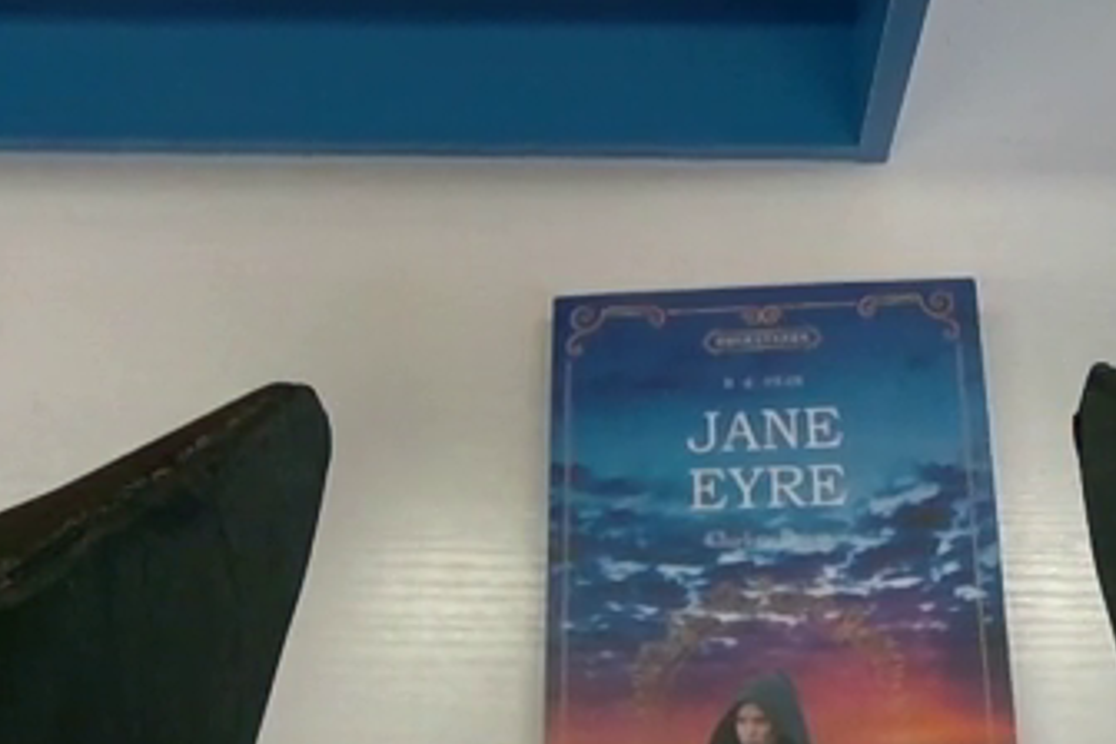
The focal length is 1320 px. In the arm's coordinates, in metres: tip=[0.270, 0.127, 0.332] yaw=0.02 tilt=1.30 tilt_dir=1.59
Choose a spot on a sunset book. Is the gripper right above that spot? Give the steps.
Sunset book: pixel (778, 646)
Where the gripper would land: (740, 678)
Gap right in the image ≈ 0.012 m
Gap up in the image ≈ 0.009 m
Image right, in the arm's axes = (cos(yaw), sin(yaw)) = (cos(0.02), sin(0.02)) = (1.000, 0.020)
Image up, in the arm's axes = (-sin(yaw), cos(yaw)) = (-0.020, 1.000)
Move = gap right · image right + gap up · image up = 0.012 · (1.000, 0.020) + 0.009 · (-0.020, 1.000) = (0.012, 0.009) m
Target = tip + move = (0.270, 0.127) + (0.012, 0.009) = (0.282, 0.136) m
Length of the move = √(0.012² + 0.009²) = 0.015 m
Lined up (within 0.02 m)? 0.015 < 0.02, so yes
